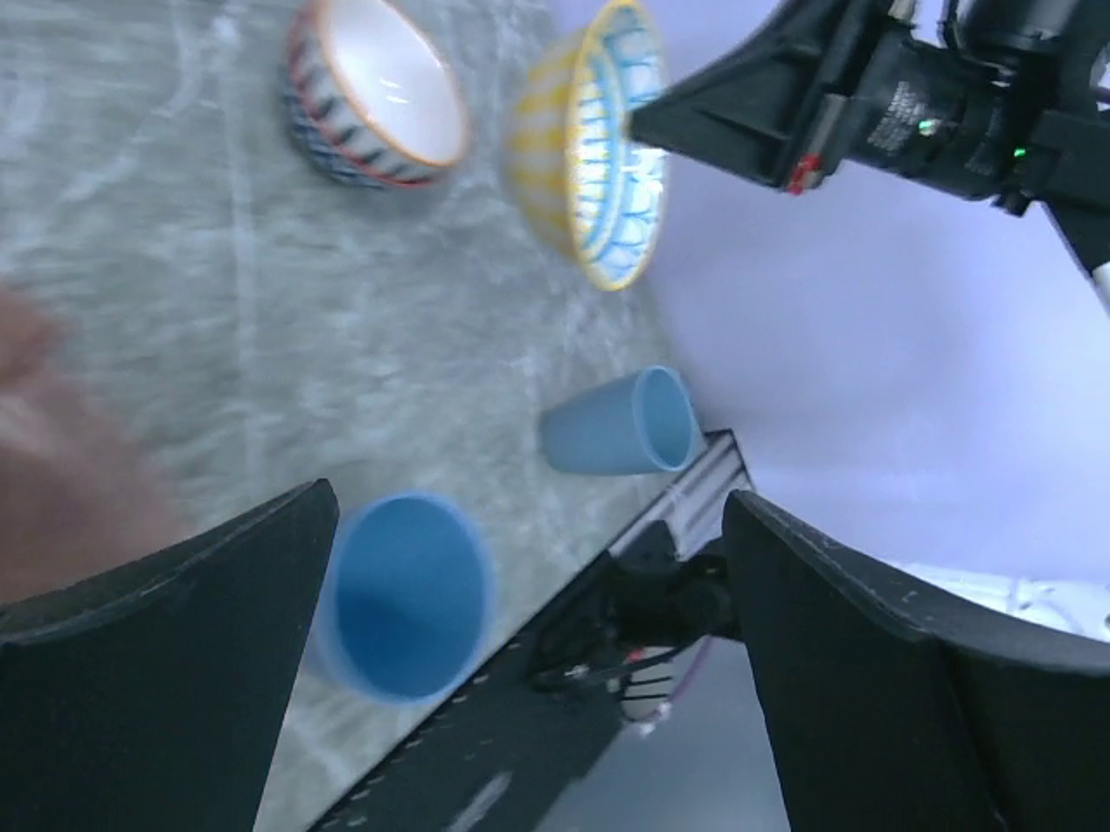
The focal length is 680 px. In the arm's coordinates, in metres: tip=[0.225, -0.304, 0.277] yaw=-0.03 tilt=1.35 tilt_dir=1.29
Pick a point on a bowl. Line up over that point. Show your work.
Bowl: at (384, 82)
Spot straight below the gripper: (118, 582)
Gap right in the image ~ 0.069 m
Gap up in the image ~ 0.324 m
Image right, in the arm's axes = (cos(yaw), sin(yaw)) = (cos(-0.03), sin(-0.03)) = (1.000, -0.030)
Image up, in the arm's axes = (-sin(yaw), cos(yaw)) = (0.030, 1.000)
Move = gap right * image right + gap up * image up = 0.069 * (1.000, -0.030) + 0.324 * (0.030, 1.000) = (0.079, 0.322) m
Target = tip + move = (0.225, -0.304) + (0.079, 0.322) = (0.304, 0.018) m
Distance to move = sqrt(0.079**2 + 0.322**2) = 0.332 m
Lined up to begin with (within 0.02 m)? 0.332 >= 0.02, so no
